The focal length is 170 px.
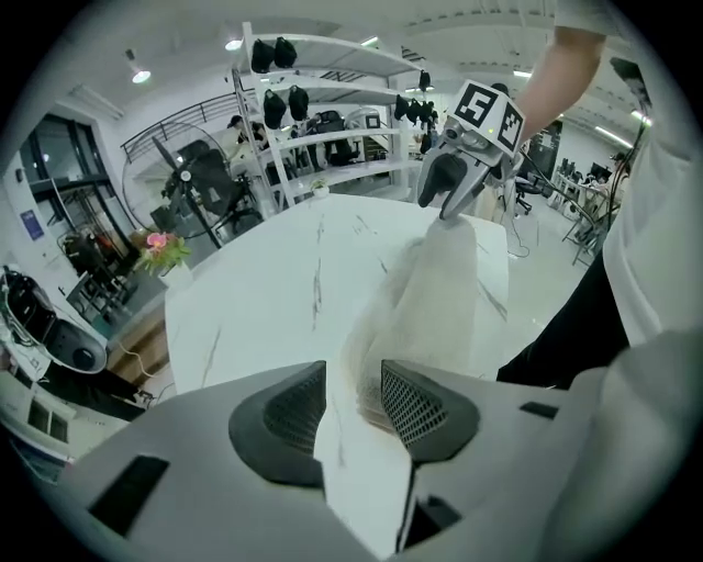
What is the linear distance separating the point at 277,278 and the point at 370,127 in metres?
1.960

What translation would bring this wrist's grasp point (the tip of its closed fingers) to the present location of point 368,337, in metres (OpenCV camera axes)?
(0.011, 0.017, 0.089)

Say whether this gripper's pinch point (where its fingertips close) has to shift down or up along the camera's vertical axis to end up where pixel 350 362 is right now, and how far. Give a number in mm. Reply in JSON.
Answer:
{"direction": "down", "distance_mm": 40}

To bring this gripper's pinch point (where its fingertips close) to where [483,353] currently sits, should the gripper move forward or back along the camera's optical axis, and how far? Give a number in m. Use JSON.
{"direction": "forward", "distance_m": 0.048}

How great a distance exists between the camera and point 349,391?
0.156 m

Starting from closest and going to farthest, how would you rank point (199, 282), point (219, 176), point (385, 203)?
1. point (199, 282)
2. point (385, 203)
3. point (219, 176)

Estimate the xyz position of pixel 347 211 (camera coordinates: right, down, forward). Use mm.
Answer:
(-16, -215, 489)

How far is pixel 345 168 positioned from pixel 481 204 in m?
1.468

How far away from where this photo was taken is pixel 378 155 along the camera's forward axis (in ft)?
8.027

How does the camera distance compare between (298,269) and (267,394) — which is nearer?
(267,394)

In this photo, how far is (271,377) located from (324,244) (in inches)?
12.62

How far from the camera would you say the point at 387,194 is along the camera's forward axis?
7.331 feet

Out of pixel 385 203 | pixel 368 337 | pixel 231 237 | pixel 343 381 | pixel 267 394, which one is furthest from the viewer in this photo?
pixel 231 237

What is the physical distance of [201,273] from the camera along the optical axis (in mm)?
363

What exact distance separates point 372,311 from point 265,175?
6.214ft

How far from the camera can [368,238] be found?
360 millimetres

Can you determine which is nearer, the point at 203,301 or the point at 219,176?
the point at 203,301

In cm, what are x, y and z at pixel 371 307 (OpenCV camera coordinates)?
(2.7, 3.8, 22.9)

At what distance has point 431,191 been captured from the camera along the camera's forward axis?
0.236 m

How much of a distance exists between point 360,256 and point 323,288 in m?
0.099

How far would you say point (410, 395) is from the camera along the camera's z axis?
7.1 cm

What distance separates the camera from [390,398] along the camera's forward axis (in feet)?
0.291

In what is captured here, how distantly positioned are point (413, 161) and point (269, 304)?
2.517 m

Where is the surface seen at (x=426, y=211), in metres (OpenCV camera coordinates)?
(0.209, -0.197, 0.427)

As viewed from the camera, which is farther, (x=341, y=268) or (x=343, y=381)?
(x=341, y=268)

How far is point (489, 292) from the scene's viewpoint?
0.216m

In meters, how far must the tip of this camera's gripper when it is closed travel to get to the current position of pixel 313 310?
0.147
